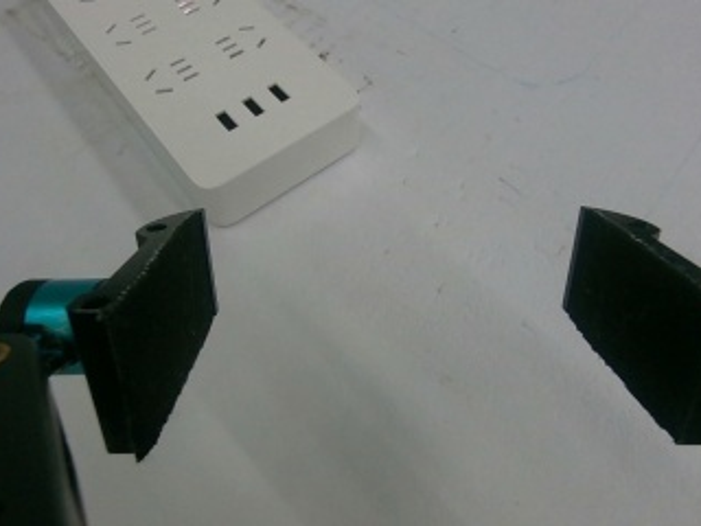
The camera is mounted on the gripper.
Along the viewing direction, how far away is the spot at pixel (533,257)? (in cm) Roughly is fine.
21 centimetres
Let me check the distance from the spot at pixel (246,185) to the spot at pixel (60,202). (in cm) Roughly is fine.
10 centimetres
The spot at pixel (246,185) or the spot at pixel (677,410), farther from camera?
The spot at pixel (246,185)
